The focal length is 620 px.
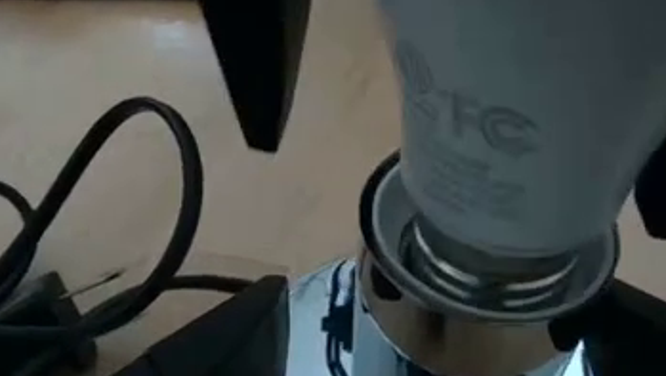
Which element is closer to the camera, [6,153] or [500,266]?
[500,266]

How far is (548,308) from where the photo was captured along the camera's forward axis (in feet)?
0.270

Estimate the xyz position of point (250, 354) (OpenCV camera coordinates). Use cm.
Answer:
(-1.1, 2.2, 8.3)

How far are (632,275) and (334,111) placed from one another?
0.414 ft

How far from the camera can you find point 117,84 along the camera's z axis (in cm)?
26.8

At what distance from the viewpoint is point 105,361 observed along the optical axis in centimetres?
17.2

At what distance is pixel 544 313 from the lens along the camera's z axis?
0.269 feet

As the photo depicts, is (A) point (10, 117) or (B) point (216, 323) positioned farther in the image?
(A) point (10, 117)

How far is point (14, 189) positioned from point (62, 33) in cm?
12.0

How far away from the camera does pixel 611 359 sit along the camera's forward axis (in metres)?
0.090

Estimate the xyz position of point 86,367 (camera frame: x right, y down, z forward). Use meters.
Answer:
(-0.066, 0.048, 0.169)

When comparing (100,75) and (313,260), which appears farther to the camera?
(100,75)

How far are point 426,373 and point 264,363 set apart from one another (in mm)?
26

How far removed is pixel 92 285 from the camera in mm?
188

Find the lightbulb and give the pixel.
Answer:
[561, 18]

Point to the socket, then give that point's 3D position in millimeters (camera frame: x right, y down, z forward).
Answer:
(455, 346), at (18, 23, 89)

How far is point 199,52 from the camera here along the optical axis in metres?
0.286

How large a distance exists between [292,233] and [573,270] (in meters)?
0.126

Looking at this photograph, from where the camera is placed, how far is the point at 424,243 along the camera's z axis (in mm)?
85
